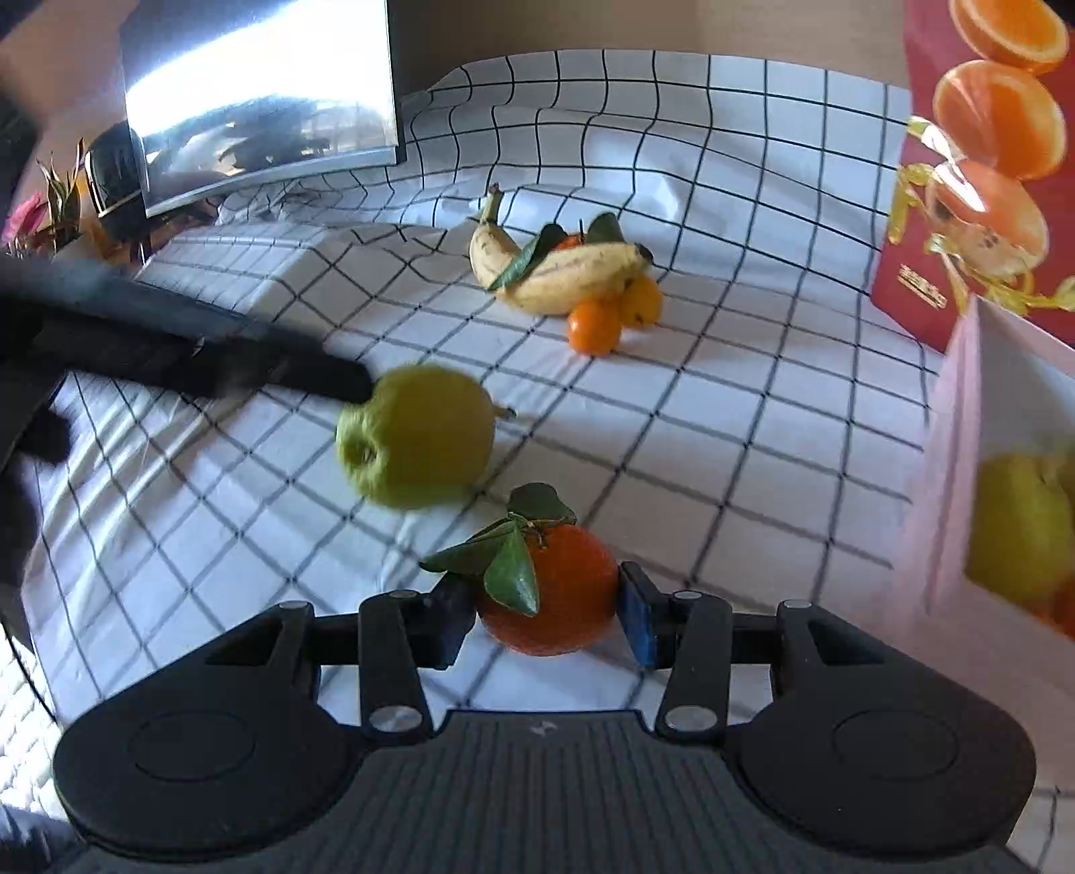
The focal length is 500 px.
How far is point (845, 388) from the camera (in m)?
0.236
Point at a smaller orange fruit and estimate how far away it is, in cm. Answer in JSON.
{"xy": [595, 320], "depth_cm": 25.9}
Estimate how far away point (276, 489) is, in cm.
22.8
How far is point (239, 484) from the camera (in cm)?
23.4
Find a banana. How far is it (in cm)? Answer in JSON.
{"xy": [569, 277], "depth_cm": 26.0}
